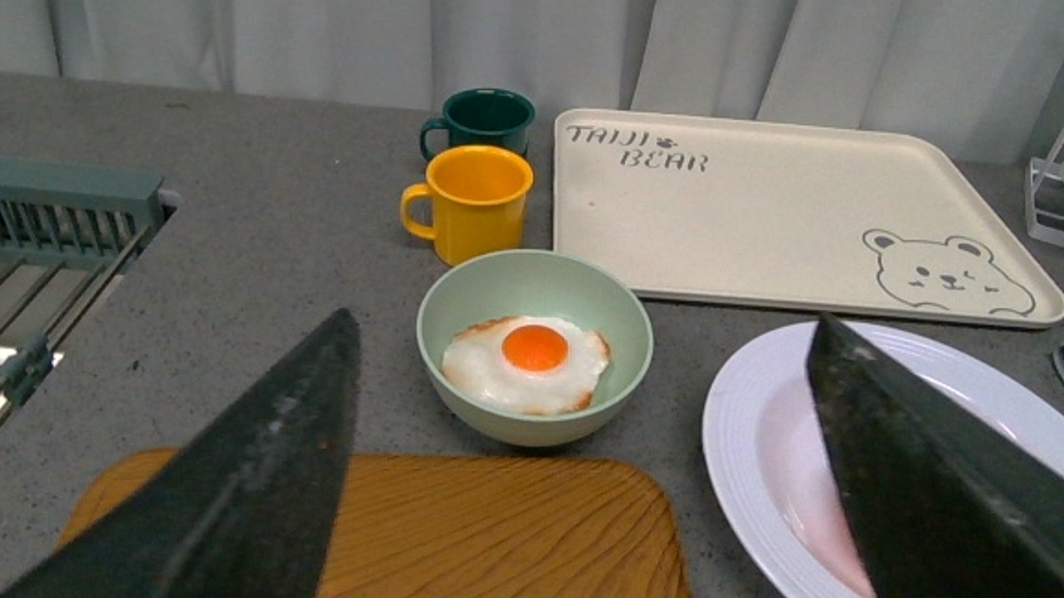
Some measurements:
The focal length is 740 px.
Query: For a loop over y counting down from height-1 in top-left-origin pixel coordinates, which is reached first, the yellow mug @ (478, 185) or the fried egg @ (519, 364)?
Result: the fried egg
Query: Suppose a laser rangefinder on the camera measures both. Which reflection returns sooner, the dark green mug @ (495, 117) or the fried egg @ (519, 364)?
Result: the fried egg
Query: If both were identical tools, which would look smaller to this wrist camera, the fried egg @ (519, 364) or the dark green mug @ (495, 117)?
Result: the dark green mug
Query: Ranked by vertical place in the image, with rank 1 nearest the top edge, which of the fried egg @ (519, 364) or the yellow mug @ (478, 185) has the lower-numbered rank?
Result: the yellow mug
